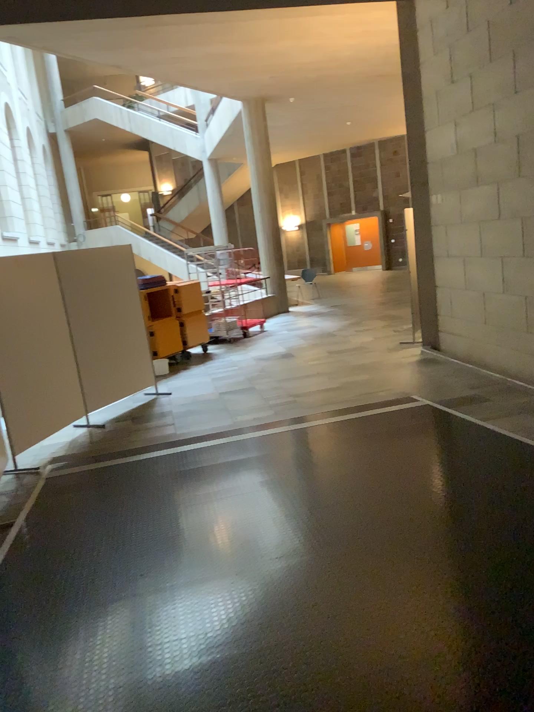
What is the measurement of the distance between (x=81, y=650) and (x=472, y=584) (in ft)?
5.49

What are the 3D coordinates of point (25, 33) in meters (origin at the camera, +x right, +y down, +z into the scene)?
(-1.35, -1.78, 3.27)

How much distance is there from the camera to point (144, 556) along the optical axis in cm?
322

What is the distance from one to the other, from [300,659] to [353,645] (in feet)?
0.68

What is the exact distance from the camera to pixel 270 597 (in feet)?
8.63

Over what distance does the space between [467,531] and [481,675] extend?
1053mm

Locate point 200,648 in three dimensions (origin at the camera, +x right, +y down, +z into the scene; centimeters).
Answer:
(-27, 117, 234)

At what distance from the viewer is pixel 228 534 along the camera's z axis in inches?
131

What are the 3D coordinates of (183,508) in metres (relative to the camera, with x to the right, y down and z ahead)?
(-0.55, 1.00, 3.81)

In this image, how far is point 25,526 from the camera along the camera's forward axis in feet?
13.4

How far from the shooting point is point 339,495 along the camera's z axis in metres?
3.68

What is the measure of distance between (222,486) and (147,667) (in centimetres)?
186

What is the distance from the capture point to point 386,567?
2.75 metres

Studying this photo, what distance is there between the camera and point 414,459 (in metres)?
4.18

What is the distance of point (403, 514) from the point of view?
329 centimetres

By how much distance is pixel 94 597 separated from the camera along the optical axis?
2854 mm
